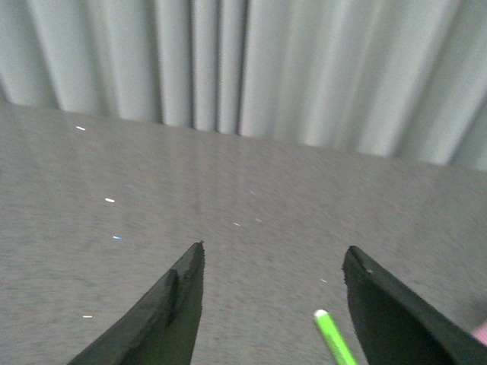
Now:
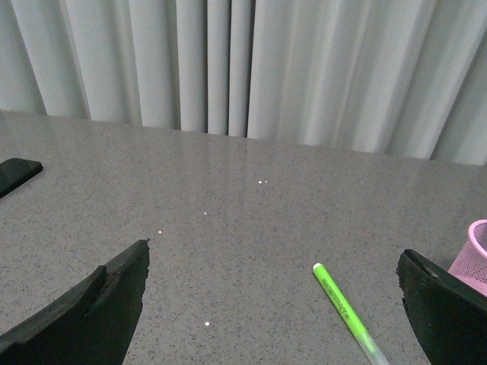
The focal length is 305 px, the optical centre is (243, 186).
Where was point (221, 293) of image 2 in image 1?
[198, 353]
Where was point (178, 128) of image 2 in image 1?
[161, 122]
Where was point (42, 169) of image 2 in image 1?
out of view
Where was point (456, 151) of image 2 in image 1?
[476, 156]
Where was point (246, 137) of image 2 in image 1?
[239, 134]
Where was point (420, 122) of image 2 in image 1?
[438, 122]
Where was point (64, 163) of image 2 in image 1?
[23, 165]
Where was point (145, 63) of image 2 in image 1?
[122, 46]
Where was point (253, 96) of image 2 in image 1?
[248, 88]
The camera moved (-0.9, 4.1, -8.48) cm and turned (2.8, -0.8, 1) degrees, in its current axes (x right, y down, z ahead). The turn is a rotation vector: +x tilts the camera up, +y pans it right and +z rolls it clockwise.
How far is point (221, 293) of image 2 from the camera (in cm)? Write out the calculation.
Match in image 1: (198, 353)
Lens distortion: small
With the camera's turn undone = (198, 353) rotated by (-2.8, 0.8, -1) degrees = (204, 373)
Disparity in y = 373 − 293 = 80 px
Pixels from centre = 373 − 186 = 187 px
Depth = (focal length × move down − pixels from centre × move ahead) ÷ disparity = (305 × 4.1 − 187 × (-8.48)) ÷ 80 = (1250.5 − (-1585.76)) ÷ 80 = 2836.26 ÷ 80 = 35.5 cm
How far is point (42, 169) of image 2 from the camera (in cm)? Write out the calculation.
Match in image 1: out of view, so can't triangulate
Depth by eye ≈ 56.9 cm
